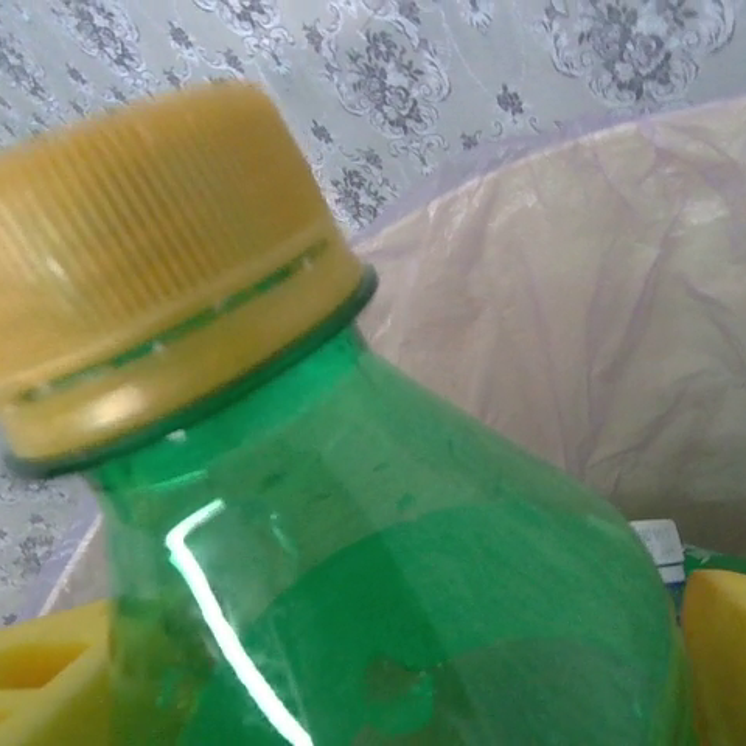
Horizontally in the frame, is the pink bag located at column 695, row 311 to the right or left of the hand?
right

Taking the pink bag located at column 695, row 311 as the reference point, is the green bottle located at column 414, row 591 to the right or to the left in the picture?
left

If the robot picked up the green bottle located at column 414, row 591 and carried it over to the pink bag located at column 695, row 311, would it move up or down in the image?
up

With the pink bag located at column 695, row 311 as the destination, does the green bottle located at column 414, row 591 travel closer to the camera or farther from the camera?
farther

